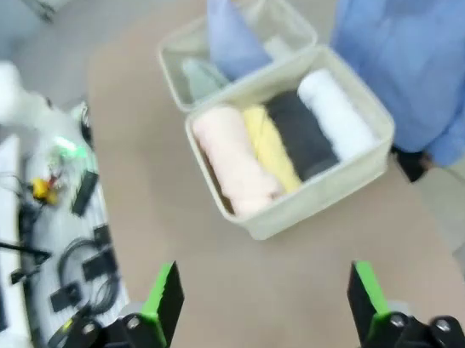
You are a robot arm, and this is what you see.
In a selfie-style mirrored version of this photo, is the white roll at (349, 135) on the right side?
no

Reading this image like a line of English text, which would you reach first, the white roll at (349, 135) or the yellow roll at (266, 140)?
the yellow roll

